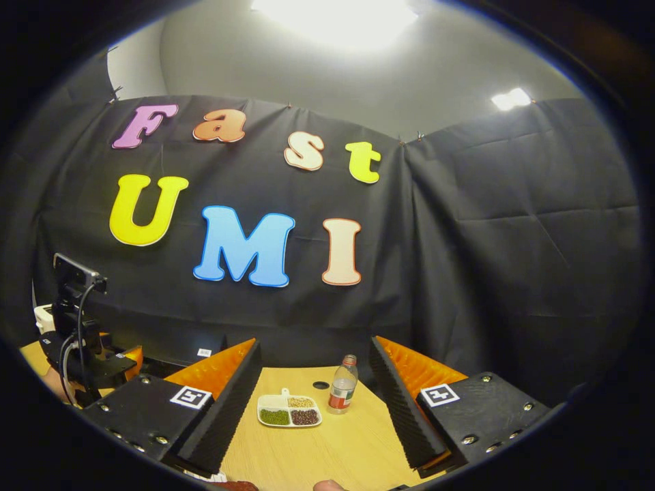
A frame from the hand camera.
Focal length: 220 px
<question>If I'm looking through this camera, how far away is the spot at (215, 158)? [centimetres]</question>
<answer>70.5 cm</answer>
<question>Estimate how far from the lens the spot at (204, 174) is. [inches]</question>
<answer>26.9 in</answer>
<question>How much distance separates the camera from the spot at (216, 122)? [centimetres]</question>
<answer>72.0 cm</answer>
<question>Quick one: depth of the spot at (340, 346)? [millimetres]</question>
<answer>764 mm</answer>
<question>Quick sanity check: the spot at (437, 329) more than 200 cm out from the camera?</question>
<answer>Nope</answer>
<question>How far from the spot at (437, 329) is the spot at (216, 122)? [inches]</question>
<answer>53.2 in</answer>
